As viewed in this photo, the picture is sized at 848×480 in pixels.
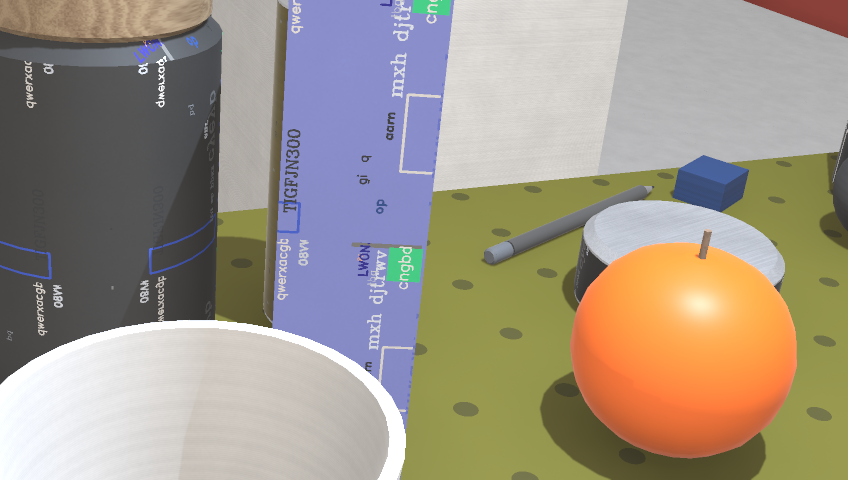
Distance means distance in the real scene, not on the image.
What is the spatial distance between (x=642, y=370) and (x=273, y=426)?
162 mm

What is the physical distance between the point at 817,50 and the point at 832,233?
3733mm

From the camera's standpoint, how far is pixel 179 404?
247 mm

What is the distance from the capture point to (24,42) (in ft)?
1.036

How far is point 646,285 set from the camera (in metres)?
0.381

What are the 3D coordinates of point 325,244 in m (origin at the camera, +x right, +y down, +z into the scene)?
(-0.025, 0.001, 0.301)

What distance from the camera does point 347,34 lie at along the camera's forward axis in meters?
0.277

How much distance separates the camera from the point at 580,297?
0.493 m

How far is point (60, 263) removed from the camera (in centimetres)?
33.9

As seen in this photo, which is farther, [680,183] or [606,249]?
[680,183]

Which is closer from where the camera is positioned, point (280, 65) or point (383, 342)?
point (383, 342)

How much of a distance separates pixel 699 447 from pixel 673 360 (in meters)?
0.035

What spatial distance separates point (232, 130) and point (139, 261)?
150.9 centimetres

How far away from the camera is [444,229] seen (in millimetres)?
558

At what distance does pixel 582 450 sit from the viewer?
0.405m

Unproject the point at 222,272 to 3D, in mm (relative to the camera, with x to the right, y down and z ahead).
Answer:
(-86, 14, 496)

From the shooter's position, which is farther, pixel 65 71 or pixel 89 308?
pixel 89 308
